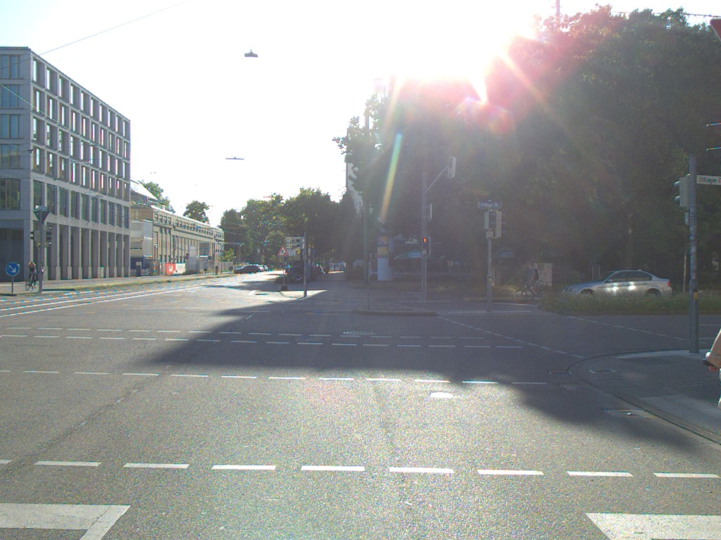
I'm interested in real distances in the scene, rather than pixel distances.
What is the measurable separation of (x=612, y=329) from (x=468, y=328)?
12.0 feet

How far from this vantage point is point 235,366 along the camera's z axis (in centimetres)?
1250

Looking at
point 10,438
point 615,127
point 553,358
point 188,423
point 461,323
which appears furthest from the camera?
point 615,127

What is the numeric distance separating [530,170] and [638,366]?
30.3m

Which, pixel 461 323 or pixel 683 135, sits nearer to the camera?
pixel 461 323

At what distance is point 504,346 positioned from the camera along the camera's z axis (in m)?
16.2

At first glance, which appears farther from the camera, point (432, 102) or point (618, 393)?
point (432, 102)

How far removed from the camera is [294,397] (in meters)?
9.55

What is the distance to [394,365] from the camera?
12.9 meters

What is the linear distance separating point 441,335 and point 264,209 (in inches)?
2428

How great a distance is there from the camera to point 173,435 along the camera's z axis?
735cm

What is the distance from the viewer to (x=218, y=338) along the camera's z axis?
16.9m

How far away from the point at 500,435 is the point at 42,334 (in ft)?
41.1

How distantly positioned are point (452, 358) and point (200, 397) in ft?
19.5

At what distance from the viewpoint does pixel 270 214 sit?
7858 cm

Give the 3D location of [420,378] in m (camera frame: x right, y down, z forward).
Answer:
(0.88, 1.51, 11.48)

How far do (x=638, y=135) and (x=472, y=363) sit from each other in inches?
1491

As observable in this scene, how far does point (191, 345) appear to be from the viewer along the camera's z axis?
15305mm

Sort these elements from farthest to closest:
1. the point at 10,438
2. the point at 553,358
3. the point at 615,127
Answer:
the point at 615,127, the point at 553,358, the point at 10,438

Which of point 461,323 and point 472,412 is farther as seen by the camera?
point 461,323

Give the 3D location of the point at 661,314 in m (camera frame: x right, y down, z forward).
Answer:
(9.14, 1.30, 23.87)

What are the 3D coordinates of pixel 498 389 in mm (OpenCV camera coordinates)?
(1862, 1538, 10575)

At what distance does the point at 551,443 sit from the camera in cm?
738
